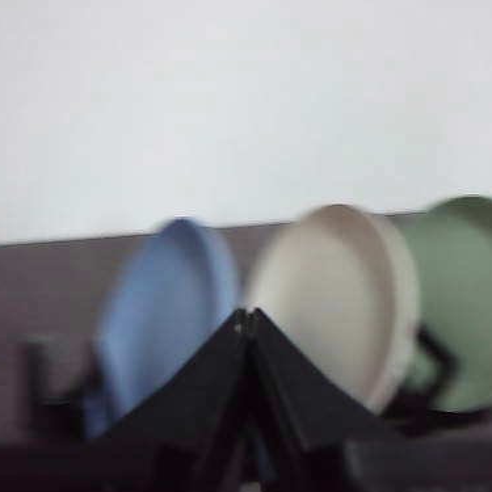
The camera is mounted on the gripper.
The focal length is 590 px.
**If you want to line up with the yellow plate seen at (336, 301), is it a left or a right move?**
right

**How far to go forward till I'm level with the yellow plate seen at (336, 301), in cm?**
about 35.6 centimeters

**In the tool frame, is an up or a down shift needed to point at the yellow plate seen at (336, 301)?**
down

